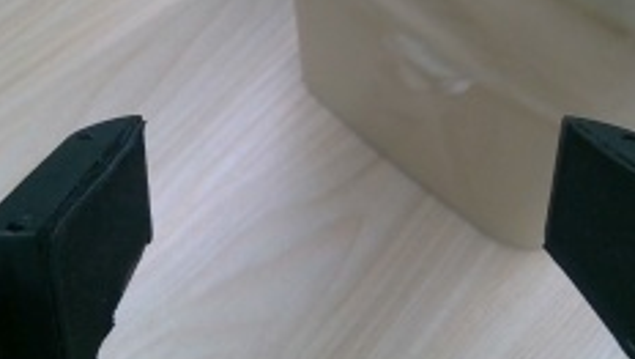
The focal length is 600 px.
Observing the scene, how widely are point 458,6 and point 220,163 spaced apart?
135 millimetres

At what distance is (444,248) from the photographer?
23.9 centimetres

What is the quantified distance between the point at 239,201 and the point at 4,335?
0.588ft

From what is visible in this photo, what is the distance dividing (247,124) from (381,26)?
0.301 feet

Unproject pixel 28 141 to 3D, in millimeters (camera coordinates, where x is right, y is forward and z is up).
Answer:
(-130, 263, 17)

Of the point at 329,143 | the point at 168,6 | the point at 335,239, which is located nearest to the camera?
the point at 335,239

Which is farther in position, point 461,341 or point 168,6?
point 168,6

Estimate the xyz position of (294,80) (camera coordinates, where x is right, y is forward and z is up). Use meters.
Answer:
(-0.011, 0.277, 0.047)

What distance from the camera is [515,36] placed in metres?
0.147

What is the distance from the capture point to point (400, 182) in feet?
0.830

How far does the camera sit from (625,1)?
0.381 feet

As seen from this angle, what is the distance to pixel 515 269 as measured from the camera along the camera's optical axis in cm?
23.6

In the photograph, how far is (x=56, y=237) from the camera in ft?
0.223

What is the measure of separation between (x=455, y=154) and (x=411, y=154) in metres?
0.026

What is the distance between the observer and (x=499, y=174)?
0.679ft

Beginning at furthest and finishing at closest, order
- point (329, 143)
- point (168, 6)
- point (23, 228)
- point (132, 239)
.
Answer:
point (168, 6)
point (329, 143)
point (132, 239)
point (23, 228)

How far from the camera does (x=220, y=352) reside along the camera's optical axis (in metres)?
0.221

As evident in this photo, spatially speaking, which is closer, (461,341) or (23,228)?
(23,228)

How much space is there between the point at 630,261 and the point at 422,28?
0.360 ft

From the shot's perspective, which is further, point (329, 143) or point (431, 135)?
point (329, 143)

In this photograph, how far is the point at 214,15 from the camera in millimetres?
297

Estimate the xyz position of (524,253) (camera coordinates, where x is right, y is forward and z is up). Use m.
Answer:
(0.081, 0.239, -0.029)
